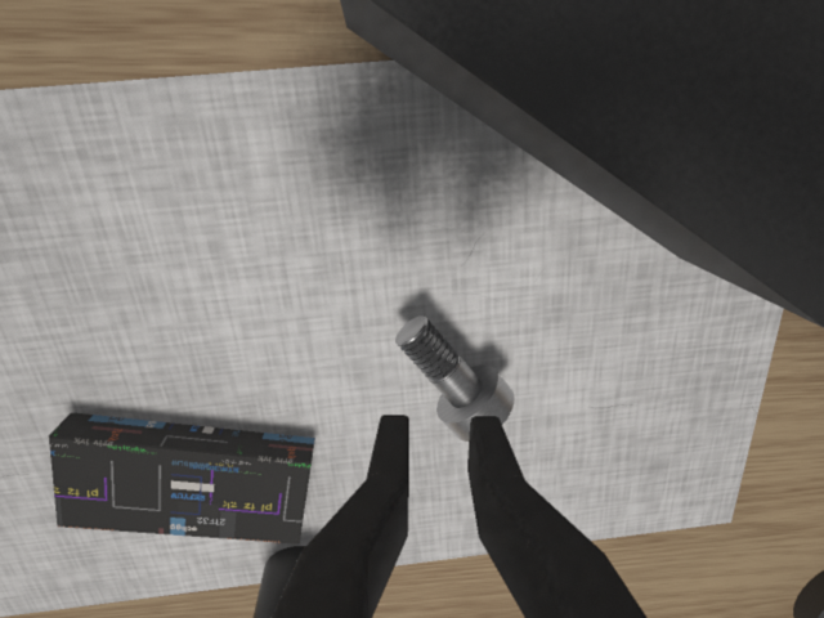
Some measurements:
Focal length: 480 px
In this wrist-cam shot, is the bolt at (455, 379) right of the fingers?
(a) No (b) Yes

b

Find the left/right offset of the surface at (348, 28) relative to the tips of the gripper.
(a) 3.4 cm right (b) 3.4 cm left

b

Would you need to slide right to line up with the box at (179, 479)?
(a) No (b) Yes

a

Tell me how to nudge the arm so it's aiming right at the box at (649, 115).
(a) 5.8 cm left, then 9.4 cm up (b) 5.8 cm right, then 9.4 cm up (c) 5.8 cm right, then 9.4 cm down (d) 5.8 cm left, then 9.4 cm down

b

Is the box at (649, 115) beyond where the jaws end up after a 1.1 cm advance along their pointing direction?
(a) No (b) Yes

b

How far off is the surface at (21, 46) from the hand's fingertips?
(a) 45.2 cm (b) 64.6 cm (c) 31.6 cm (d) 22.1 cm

d

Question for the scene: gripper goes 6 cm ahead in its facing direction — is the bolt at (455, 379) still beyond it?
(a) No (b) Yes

b

